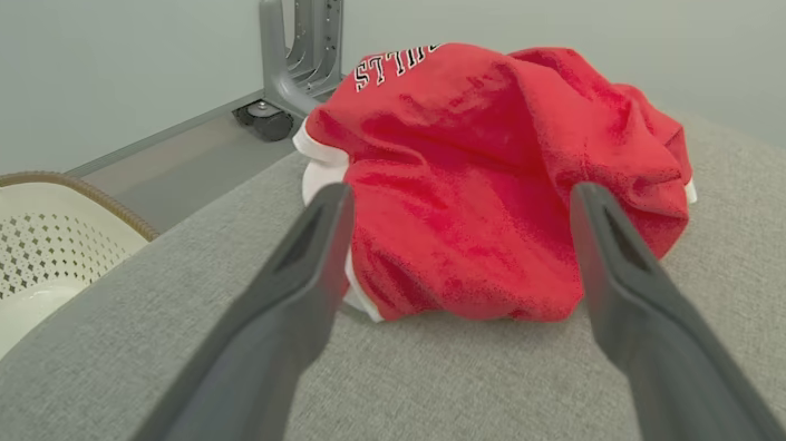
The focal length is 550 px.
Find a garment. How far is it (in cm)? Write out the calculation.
Location: (461, 129)
Edges: (492, 317), (494, 51)
Size in the image = sqrt((494 - 492)^2 + (317 - 51)^2) = 266 px
Real size ≈ 11.7 cm
Distance from the camera = focal length * real size / size in the image = 550 * 11.7 / 266 = 24.2 cm
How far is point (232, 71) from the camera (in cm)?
89.7
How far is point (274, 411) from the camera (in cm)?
7.3
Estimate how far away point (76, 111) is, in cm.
70.5
